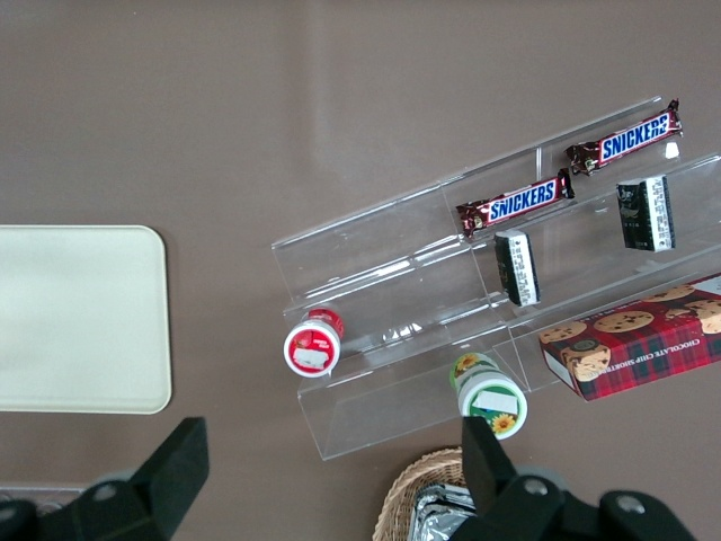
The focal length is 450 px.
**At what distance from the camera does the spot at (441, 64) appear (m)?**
In camera coordinates, the spot at (441, 64) has a depth of 0.552 meters.

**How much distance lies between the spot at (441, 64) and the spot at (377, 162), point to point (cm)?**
Measured point to point, the spot at (441, 64) and the spot at (377, 162) are 14.1 centimeters apart.

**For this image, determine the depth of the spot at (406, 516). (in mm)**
The z-distance from the camera to the spot at (406, 516) is 622 millimeters.

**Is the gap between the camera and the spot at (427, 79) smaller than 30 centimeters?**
no

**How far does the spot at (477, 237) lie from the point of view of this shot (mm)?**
In camera coordinates, the spot at (477, 237) has a depth of 524 millimeters.

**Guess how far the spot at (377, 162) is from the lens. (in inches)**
The spot at (377, 162) is at a depth of 22.3 inches.

